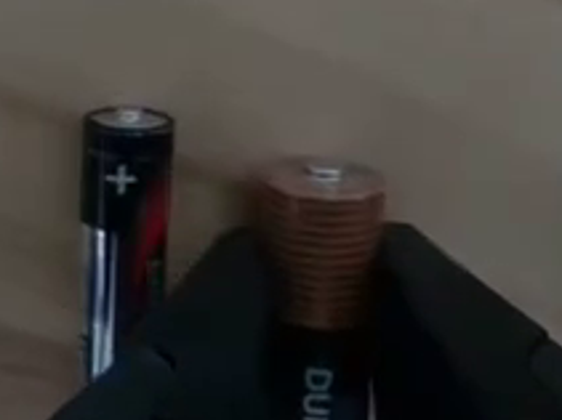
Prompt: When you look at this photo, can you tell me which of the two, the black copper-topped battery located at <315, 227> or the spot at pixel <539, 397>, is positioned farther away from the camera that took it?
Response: The black copper-topped battery located at <315, 227>

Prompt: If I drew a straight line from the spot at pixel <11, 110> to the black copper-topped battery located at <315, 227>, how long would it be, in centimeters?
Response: 3.7 centimeters

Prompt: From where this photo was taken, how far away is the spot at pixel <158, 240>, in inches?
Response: 3.8 inches

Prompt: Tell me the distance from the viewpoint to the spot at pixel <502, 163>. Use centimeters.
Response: 11.1 centimeters

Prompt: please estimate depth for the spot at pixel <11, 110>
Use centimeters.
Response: 9.6 centimeters

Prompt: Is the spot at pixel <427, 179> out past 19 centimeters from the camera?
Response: No

